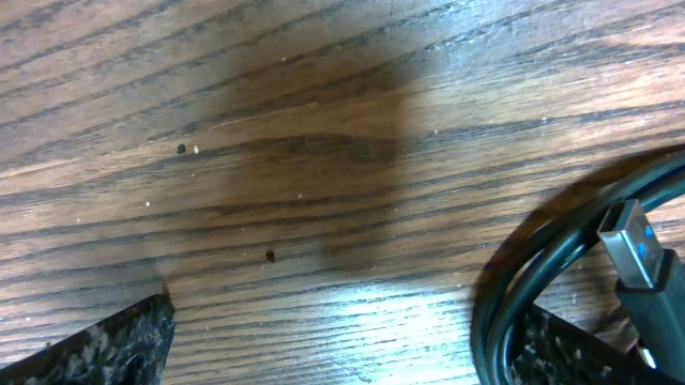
1. Is the spot at (89, 289) nearer the camera than the spot at (105, 63), or is it the reverse? Answer in a sentence.
Between the spot at (89, 289) and the spot at (105, 63), the lens is nearest to the spot at (105, 63).
2. Check whether the distance from the camera to the spot at (232, 330) is below 2 inches. True or false?
false
3. Find out if the spot at (172, 156) is farther than 7.5 inches from the camera
True or false?
false
4. Range to the spot at (247, 144)? No need to be exact. Answer in a sentence.
The z-distance from the camera to the spot at (247, 144) is 3 inches.
5. Is the spot at (419, 142) nearer than 5 inches to the camera or not? True or false?
true
6. Say the depth of the spot at (105, 156). No need to be exact. Answer in a sentence.
The distance between the lens and the spot at (105, 156) is 3 inches.
